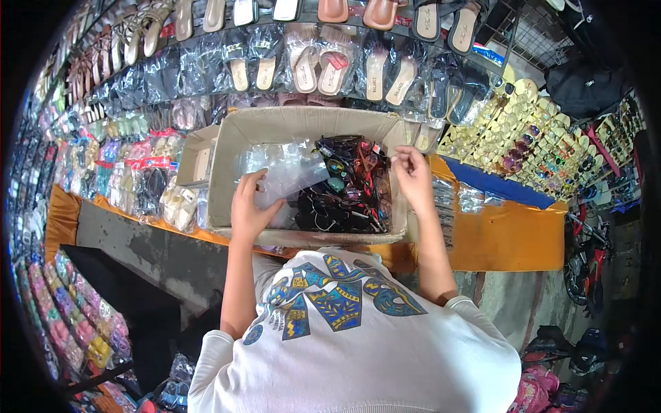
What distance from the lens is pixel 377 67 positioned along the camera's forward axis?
17.17 inches

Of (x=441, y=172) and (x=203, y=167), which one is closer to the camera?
(x=203, y=167)

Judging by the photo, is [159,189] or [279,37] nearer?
[279,37]

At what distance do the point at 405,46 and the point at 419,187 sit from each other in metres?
0.372

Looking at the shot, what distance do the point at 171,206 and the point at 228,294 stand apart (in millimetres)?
566

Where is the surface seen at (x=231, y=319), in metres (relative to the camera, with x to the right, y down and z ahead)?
(-0.213, 0.222, 0.363)

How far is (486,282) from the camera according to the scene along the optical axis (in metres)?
1.371

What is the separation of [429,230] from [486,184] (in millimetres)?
777

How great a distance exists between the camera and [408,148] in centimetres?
43.0

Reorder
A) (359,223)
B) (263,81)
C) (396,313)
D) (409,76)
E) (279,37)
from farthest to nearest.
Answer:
1. (359,223)
2. (263,81)
3. (409,76)
4. (279,37)
5. (396,313)

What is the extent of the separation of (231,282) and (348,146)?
528 mm

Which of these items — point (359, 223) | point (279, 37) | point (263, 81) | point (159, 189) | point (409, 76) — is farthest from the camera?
point (159, 189)

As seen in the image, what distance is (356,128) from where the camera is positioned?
25.20 inches

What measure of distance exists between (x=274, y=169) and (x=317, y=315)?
558 millimetres

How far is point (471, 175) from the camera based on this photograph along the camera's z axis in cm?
88.1

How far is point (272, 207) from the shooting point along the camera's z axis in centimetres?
44.7

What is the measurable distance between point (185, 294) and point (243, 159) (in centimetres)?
143.1

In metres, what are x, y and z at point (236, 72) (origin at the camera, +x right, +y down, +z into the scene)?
(-0.290, -0.416, 0.484)

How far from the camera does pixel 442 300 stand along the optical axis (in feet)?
1.274

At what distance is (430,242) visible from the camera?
1.324 ft

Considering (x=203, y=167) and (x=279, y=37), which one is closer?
(x=279, y=37)

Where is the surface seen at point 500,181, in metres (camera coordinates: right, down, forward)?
(0.878, -0.159, 0.855)

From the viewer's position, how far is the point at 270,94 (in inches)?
26.38
